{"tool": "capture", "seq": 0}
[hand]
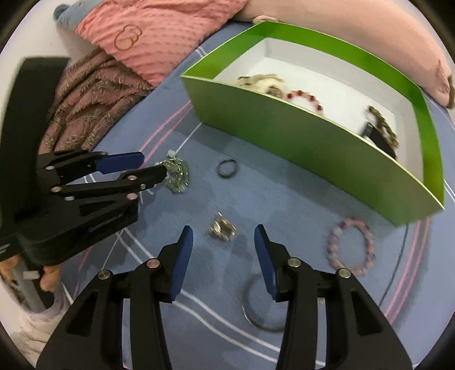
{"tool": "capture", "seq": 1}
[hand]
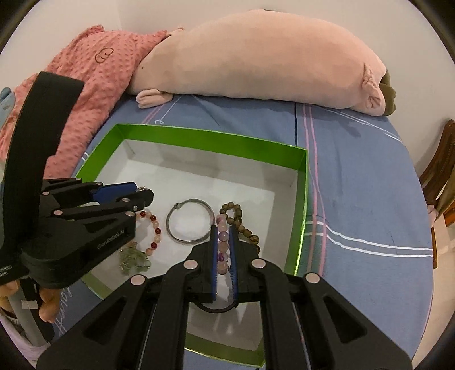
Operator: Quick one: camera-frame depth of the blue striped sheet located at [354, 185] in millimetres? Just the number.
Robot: 219
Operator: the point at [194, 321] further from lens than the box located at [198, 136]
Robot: no
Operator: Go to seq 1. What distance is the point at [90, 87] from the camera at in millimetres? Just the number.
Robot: 274
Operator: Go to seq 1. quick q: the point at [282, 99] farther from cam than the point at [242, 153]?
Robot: yes
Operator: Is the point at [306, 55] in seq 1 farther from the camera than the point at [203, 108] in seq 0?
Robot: yes
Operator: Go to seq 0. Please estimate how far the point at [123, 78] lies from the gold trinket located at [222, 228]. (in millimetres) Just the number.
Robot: 290
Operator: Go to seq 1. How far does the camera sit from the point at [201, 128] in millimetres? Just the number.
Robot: 307
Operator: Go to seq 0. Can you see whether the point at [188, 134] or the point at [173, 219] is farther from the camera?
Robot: point at [188, 134]
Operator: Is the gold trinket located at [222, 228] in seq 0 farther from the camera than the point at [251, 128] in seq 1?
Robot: no
